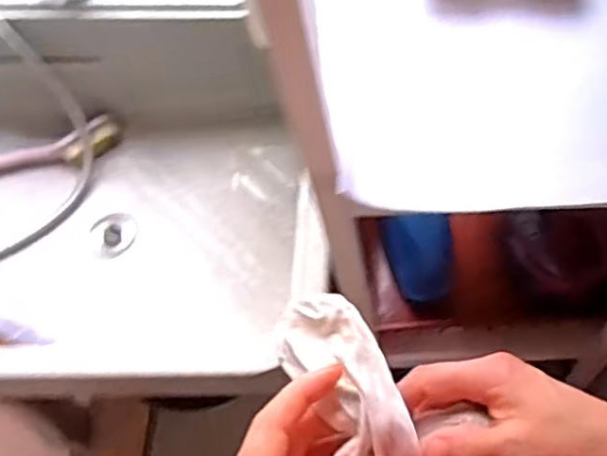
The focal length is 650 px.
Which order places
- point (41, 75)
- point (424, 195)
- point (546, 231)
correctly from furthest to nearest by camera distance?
1. point (41, 75)
2. point (546, 231)
3. point (424, 195)

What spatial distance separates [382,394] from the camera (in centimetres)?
34.0

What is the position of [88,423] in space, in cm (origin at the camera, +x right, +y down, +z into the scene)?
(-43.8, 41.4, 147.4)

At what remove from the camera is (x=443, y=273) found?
2.677 ft

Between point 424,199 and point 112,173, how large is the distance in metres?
0.67

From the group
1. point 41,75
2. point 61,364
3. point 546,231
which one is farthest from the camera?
point 41,75

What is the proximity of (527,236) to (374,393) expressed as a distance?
48.9cm

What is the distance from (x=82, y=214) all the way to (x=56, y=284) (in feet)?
0.38

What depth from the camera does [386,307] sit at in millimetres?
1026

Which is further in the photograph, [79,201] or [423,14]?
[79,201]

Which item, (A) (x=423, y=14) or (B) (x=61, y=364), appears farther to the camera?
(B) (x=61, y=364)

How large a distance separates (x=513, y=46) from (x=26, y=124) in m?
0.82

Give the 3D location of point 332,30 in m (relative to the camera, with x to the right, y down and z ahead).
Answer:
(0.028, -0.170, 0.570)

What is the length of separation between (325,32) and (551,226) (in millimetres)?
358

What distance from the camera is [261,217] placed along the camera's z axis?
891 mm

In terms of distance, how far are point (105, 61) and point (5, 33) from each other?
12.0 cm

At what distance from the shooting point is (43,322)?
3.062 feet

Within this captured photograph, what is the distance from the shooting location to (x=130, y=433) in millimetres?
1477

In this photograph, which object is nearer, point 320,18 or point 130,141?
point 320,18

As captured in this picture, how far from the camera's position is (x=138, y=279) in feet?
3.22

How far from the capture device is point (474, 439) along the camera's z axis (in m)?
0.32

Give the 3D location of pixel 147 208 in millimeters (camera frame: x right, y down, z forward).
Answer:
(-222, -27, 1032)

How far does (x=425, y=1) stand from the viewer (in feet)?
1.90
